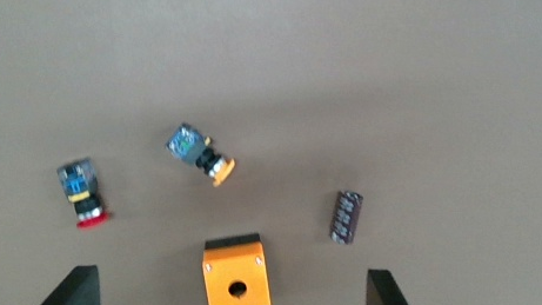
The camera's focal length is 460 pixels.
**tcp to the orange box near (234, 266) along the approach axis, how far**
0.349 m

**So is the orange box near (234, 266) left of the fingers, or right of them?**
Left

